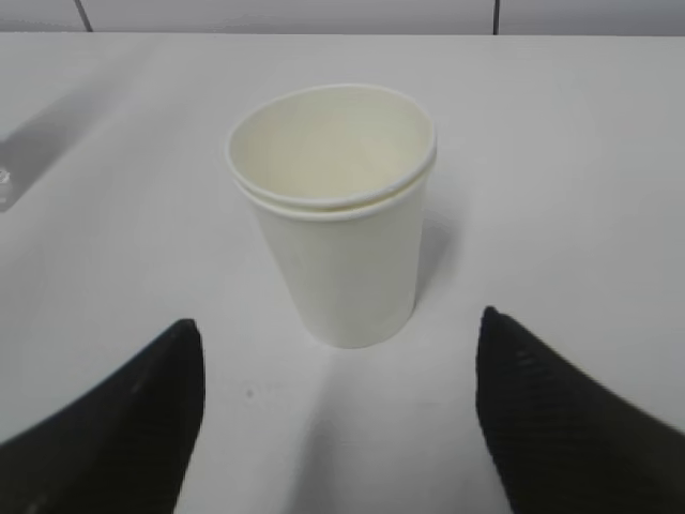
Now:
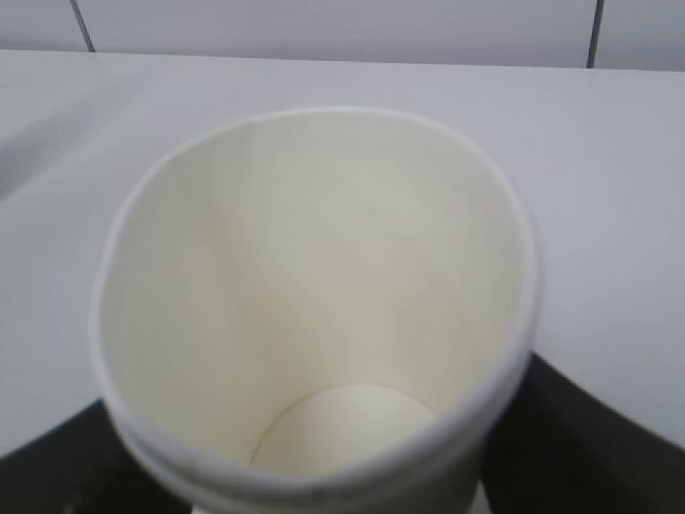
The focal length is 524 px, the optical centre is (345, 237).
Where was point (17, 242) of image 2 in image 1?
[93, 178]
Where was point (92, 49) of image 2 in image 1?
[89, 28]
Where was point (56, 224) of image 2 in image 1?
[118, 165]
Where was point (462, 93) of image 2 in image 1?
[404, 57]
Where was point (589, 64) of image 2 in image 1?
[494, 31]
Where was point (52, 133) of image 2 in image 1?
[86, 100]
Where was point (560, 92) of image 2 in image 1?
[473, 54]
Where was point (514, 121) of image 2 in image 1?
[441, 76]
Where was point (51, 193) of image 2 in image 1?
[105, 144]
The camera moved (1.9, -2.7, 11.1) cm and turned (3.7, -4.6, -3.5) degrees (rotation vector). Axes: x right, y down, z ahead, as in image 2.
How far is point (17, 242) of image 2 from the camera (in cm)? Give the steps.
Same point in image 1: (93, 178)
Lens distortion: small
Corrected for the turn = (93, 178) rotated by (-3.7, 4.6, 3.5) degrees = (147, 200)
Shift in x = 147 - 17 = 130 px
Pixels from centre = 147 - 345 = -198 px
Depth = (focal length * move right - pixels from centre * move ahead) / shift = (524 * 1.9 - (-198) * 11.1) / 130 = (995.6 - (-2197.8)) / 130 = 3193.4 / 130 = 24.6 cm
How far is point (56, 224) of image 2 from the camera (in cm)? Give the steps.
Same point in image 1: (118, 165)
Lens distortion: small
Corrected for the turn = (118, 165) rotated by (-3.7, 4.6, 3.5) degrees = (171, 189)
Shift in x = 171 - 56 = 115 px
Pixels from centre = 171 - 345 = -174 px
Depth = (focal length * move right - pixels from centre * move ahead) / shift = (524 * 1.9 - (-174) * 11.1) / 115 = (995.6 - (-1931.4)) / 115 = 2927 / 115 = 25.5 cm
